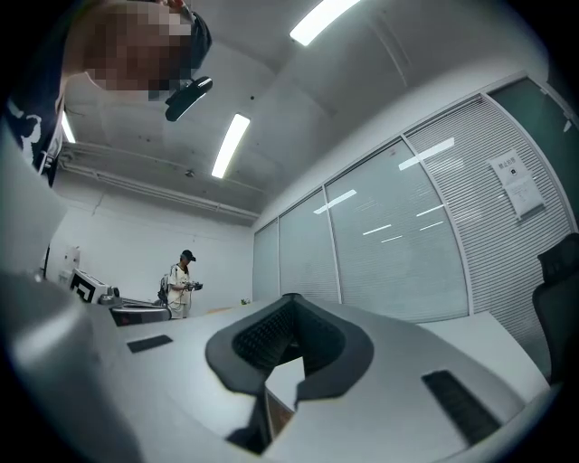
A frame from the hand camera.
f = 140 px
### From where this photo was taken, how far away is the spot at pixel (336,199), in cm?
Its depth is about 156.9 cm.

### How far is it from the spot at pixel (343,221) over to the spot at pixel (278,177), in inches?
It comes to 78.9 in.

